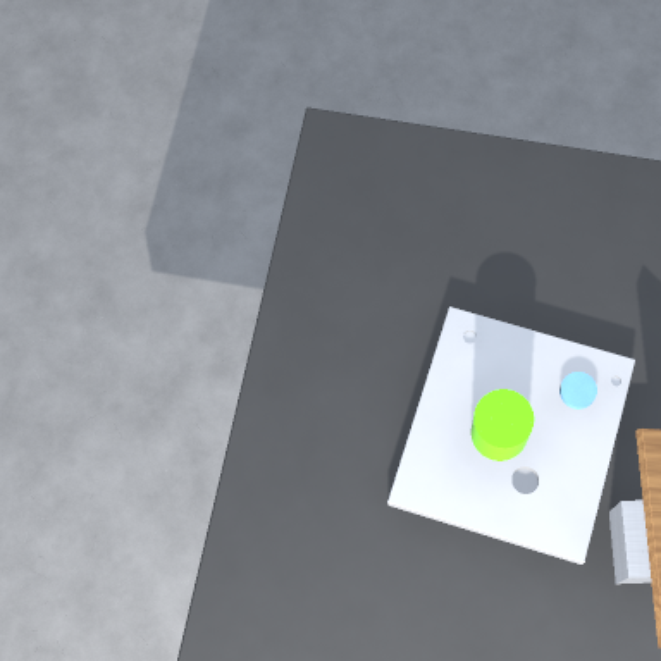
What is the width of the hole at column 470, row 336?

Around 1.2 cm

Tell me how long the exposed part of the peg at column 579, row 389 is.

Around 0.8 cm

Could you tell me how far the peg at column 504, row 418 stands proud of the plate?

Around 5.1 cm

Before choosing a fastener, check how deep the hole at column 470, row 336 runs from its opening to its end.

Around 0.3 cm

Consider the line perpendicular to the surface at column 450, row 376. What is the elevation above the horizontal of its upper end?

Around 90°

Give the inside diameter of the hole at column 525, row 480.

Around 2.2 cm

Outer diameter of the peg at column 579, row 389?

Around 3.0 cm

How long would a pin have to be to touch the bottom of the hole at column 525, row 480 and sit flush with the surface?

Around 1.0 cm

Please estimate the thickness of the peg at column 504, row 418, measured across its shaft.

Around 4.7 cm

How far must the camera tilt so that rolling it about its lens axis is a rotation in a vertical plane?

Around 71°

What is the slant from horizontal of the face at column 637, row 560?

Around 1°

